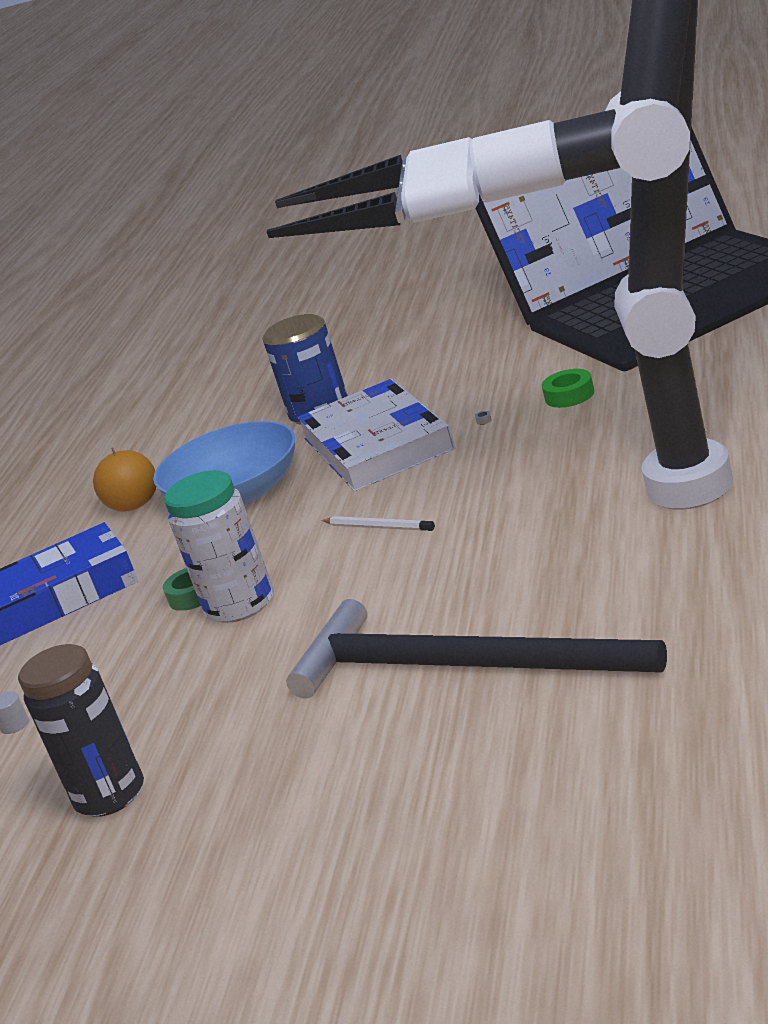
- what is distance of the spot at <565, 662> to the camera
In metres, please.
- 1.26 m
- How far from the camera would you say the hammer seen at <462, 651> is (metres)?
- 1.30 m
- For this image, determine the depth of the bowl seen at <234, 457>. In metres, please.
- 1.77 m
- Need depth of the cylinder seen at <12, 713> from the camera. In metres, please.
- 1.41 m
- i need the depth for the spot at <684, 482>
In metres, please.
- 1.42 m
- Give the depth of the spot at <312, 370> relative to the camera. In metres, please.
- 1.80 m
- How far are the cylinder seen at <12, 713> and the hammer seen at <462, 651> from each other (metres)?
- 0.42 m
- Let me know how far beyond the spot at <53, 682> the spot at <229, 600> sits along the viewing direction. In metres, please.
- 0.26 m
